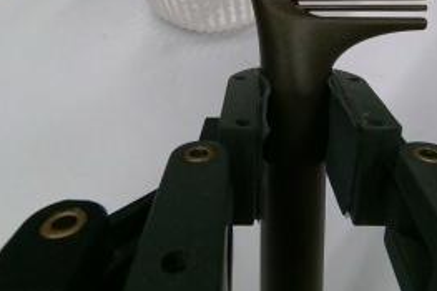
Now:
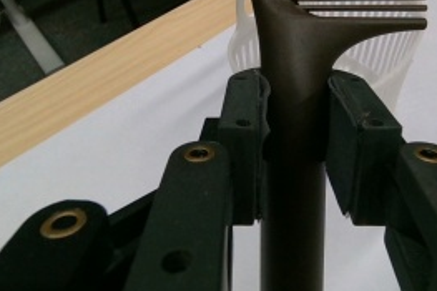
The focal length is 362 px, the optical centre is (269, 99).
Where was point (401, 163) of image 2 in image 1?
on the gripper
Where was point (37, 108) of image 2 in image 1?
out of view
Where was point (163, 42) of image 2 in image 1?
out of view
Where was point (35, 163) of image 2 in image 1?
out of view
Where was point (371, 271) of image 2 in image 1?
hidden
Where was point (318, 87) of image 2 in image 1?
on the gripper
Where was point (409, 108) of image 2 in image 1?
out of view
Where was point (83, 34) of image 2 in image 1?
out of view
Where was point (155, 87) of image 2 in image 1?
out of view
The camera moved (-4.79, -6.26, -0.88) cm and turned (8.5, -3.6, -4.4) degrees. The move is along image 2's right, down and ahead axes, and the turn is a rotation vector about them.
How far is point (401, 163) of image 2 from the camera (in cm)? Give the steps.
Match in image 1: it moves with the camera, so can't triangulate
Depth ≈ 7.3 cm
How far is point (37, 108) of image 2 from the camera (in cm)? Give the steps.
Match in image 1: out of view, so can't triangulate
Depth ≈ 34.1 cm
